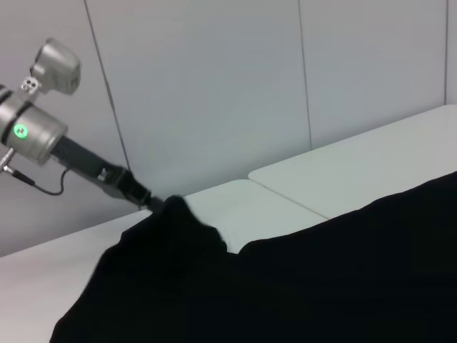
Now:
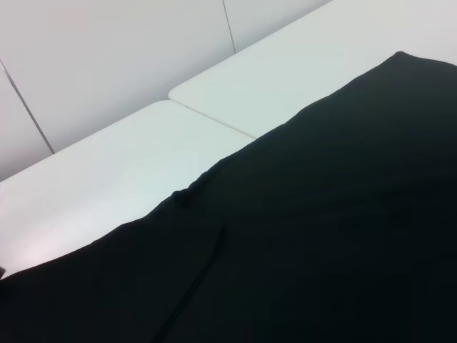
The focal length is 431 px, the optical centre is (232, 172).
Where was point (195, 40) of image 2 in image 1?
[277, 133]
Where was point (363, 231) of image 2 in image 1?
[434, 310]
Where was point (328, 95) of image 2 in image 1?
[401, 192]
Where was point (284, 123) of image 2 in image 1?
[356, 210]
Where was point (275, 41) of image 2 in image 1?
[350, 144]
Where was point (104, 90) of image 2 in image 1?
[193, 163]
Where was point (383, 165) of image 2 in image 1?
[455, 256]
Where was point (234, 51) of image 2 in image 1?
[310, 148]
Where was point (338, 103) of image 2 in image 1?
[411, 199]
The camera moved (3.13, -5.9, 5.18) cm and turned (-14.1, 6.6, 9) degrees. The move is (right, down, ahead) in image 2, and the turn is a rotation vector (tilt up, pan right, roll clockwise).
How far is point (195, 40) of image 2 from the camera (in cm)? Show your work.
Same point in image 1: (277, 133)
Lens distortion: small
Corrected for the turn = (277, 133) rotated by (14.1, -6.6, -9) degrees = (213, 19)
Disparity in y = 19 - 40 = -21 px
Pixels from centre = 19 - 172 = -153 px
Depth = (focal length * move down - pixels from centre * move ahead) / disparity = (431 * (-5.9) - (-153) * 5.18) / (-21) = (-2542.9 - (-792.54)) / (-21) = -1750.36 / (-21) = 83.4 cm
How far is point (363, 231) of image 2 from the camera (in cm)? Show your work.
Same point in image 1: (434, 310)
Lens distortion: small
Corrected for the turn = (434, 310) rotated by (14.1, -6.6, -9) degrees = (380, 170)
Disparity in y = 170 - 231 = -61 px
Pixels from centre = 170 - 172 = -2 px
Depth = (focal length * move down - pixels from centre * move ahead) / disparity = (431 * (-5.9) - (-2) * 5.18) / (-61) = (-2542.9 - (-10.36)) / (-61) = -2532.54 / (-61) = 41.5 cm
